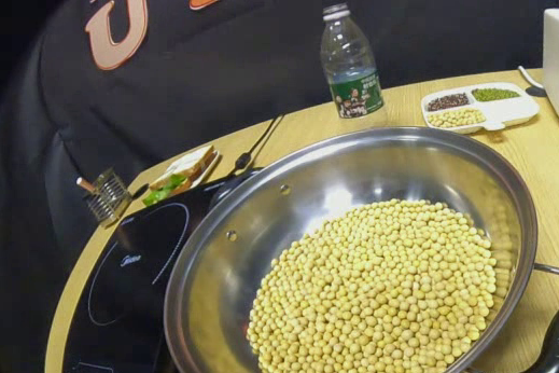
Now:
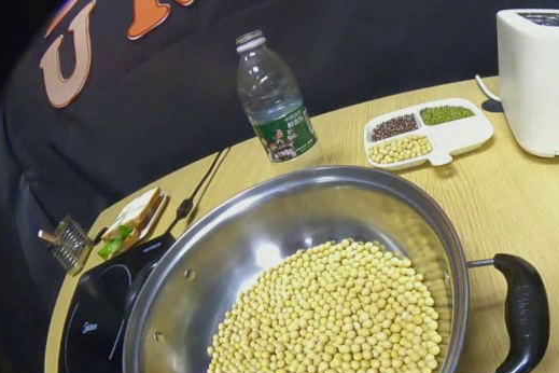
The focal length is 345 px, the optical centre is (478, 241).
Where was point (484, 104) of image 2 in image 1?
[528, 89]
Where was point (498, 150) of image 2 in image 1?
[542, 125]
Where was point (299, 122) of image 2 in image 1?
[373, 85]
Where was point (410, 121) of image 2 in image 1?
[463, 98]
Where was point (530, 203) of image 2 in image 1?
out of view
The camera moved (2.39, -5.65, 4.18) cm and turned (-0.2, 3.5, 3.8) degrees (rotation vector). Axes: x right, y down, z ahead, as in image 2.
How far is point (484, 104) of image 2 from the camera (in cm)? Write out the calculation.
Match in image 1: (528, 89)
Lens distortion: too large to triangulate
Depth by eye ≈ 45.6 cm
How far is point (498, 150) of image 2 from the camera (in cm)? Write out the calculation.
Match in image 1: (542, 125)
Lens distortion: too large to triangulate
Depth by eye ≈ 36.6 cm
